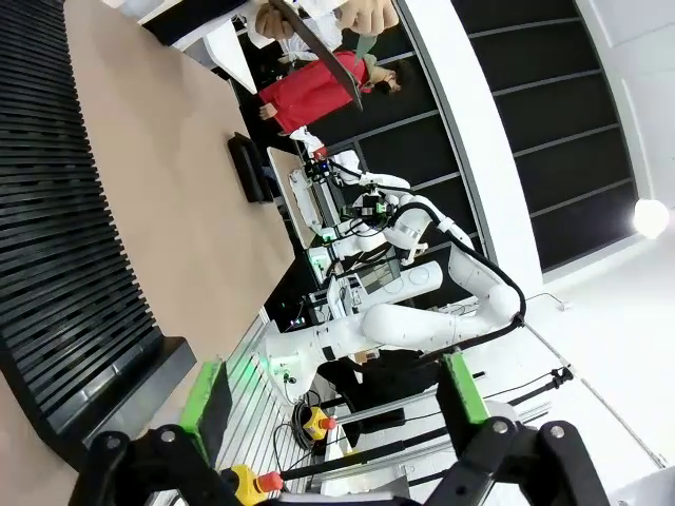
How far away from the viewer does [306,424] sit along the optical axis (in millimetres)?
1078

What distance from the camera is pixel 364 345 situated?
1031 mm

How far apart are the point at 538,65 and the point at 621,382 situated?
4.13 metres

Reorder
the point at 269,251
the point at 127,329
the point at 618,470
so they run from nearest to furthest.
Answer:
the point at 127,329 → the point at 269,251 → the point at 618,470

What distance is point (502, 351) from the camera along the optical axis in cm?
409.2

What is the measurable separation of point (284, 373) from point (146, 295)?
70.1cm

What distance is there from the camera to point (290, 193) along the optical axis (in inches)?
82.86

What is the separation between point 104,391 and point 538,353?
4.33 meters

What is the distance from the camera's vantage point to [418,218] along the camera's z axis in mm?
1145

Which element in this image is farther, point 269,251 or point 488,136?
point 488,136

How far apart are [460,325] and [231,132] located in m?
0.78

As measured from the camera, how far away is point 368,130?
4.88 meters

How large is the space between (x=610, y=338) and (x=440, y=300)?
2569mm

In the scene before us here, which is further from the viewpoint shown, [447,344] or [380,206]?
[380,206]

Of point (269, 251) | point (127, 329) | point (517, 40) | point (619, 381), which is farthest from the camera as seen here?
point (517, 40)

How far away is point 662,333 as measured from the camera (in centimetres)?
279.0

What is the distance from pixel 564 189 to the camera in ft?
15.58

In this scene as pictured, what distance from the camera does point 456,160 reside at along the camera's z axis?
4.89 metres

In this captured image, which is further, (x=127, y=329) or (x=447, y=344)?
(x=447, y=344)

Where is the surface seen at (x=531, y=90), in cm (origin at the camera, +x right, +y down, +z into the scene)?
(265.3, -230.7, 441.6)

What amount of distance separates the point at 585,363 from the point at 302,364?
3.40 m

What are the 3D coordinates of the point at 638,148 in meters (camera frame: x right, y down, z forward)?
(4.386, -1.609, 4.155)

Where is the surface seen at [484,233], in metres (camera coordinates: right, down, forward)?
(2.025, -0.346, 4.984)
